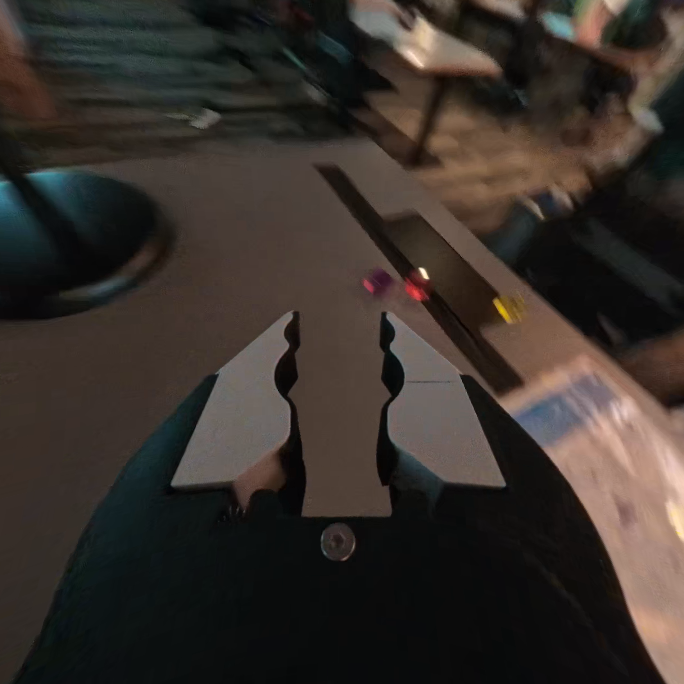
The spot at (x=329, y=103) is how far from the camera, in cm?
Somewhere near 270 centimeters.
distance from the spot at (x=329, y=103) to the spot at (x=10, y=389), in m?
About 3.33 meters, straight-line.
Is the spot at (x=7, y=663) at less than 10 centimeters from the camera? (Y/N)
N.
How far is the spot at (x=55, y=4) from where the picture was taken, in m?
Its depth is about 3.09 meters.
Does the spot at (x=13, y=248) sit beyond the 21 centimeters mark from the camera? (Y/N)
Y.
